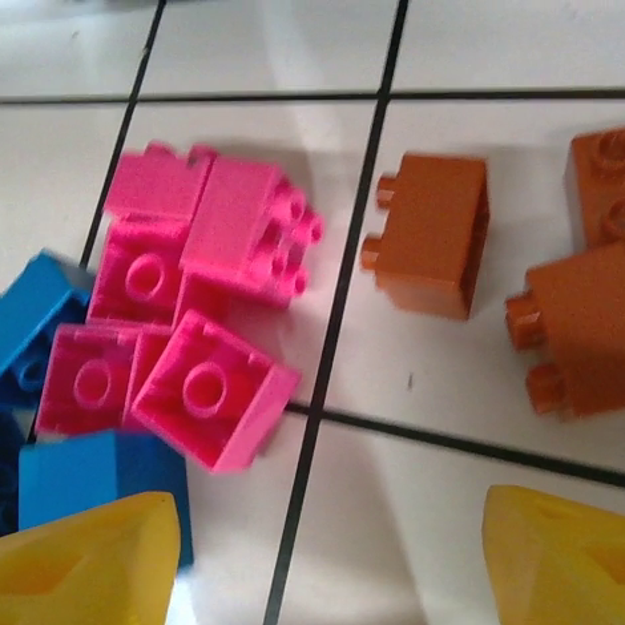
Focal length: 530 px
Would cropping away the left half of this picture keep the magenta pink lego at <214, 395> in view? no
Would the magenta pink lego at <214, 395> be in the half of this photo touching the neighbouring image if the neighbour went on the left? yes
